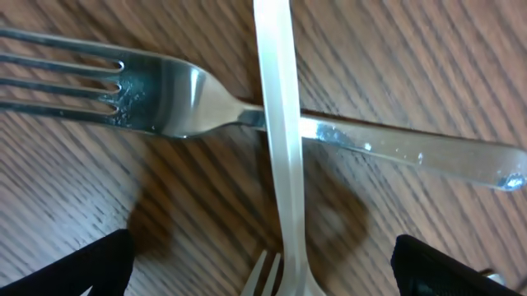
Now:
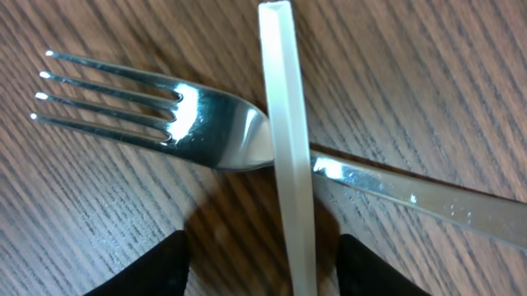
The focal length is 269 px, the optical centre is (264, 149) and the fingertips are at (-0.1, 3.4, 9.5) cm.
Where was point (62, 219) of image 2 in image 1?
[16, 208]
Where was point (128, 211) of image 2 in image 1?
[86, 192]
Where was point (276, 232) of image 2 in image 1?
[241, 194]
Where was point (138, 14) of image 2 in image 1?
out of view
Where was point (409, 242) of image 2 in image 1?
[370, 189]
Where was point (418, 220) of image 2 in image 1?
[376, 166]
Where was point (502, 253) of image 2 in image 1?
[452, 187]
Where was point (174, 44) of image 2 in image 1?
[108, 10]
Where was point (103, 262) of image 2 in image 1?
[69, 247]
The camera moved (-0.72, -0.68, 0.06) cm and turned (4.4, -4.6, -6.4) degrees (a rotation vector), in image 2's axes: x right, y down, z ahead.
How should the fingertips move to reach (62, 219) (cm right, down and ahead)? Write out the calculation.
In image 1: (16, 208)
Lens distortion: small
Corrected for the turn = (16, 208) rotated by (-4.4, 4.6, 6.4) degrees = (44, 200)
Disparity in y = 200 - 219 = -19 px
Pixels from centre = 200 - 149 = 51 px
Depth = (focal length * move down - pixels from centre * move ahead) / disparity = (269 * (-0.68) - 51 * 0.06) / (-19) = (-182.92 - 3.06) / (-19) = -185.98 / (-19) = 9.8 cm
Right of the camera ≈ -7.5 cm
Down from the camera ≈ 2.6 cm
From the fingertips = (right, down, depth) - fingertips = (-7.5, 2.6, 9.8) - (-0.1, 3.4, 9.5) = (-7.4, -0.8, 0.3) cm
Would the fingertips close on that exact spot? no
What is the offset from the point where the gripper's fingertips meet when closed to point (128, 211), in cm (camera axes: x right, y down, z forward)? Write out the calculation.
In image 1: (86, 192)
Lens distortion: small
Corrected for the turn = (86, 192) rotated by (-4.4, 4.6, 6.4) degrees = (109, 192)
Disparity in x = 109 - 128 = -19 px
Pixels from centre = 109 - 264 = -155 px
Depth = (focal length * move right - pixels from centre * move ahead) / disparity = (269 * (-0.72) - (-155) * 0.06) / (-19) = (-193.68 - (-9.3)) / (-19) = -184.38 / (-19) = 9.7 cm
Right of the camera = (x - centre x) * depth / focal length = (128 - 264) * 9.7 / 269 = -4.9 cm
Down from the camera = (y - centre y) * depth / focal length = (211 - 149) * 9.7 / 269 = 2.2 cm
From the fingertips = (right, down, depth) - fingertips = (-4.9, 2.2, 9.7) - (-0.1, 3.4, 9.5) = (-4.8, -1.2, 0.2) cm
Would the fingertips close on that exact spot? maybe
